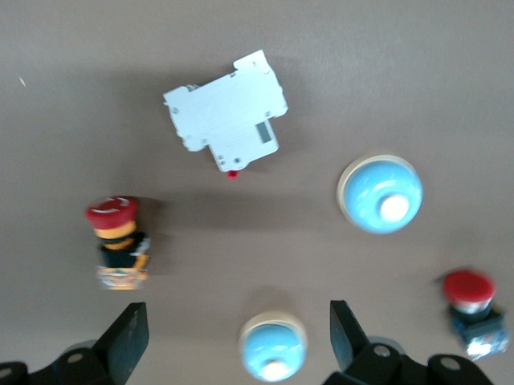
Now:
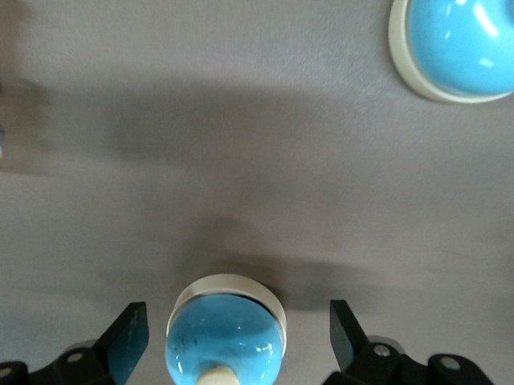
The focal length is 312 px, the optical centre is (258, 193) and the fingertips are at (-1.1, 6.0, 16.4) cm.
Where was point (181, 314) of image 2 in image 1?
[248, 337]
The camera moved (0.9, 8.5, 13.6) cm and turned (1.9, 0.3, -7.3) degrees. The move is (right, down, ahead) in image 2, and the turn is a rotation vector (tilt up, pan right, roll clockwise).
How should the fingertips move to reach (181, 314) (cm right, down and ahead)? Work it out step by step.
Same point in image 1: (248, 337)
Lens distortion: small
With the camera's turn undone = (248, 337) rotated by (-1.9, -0.3, 7.3) degrees = (227, 347)
Shift in x = 227 − 181 = 46 px
Pixels from centre = 227 − 258 = -31 px
Depth = (focal length × move right − pixels from centre × move ahead) / shift = (312 × 0.9 − (-31) × 13.6) / 46 = (280.8 − (-421.6)) / 46 = 702.4 / 46 = 15.3 cm
Right of the camera = (x − centre x) × depth / focal length = (181 − 258) × 15.3 / 312 = -3.8 cm
Down from the camera = (y − centre y) × depth / focal length = (314 − 193) × 15.3 / 312 = 5.9 cm
From the fingertips = (right, down, depth) − fingertips = (-3.8, 5.9, 15.3) − (-1.1, 6.0, 16.4) = (-2.7, -0.1, -1.1) cm
Between the fingers? maybe
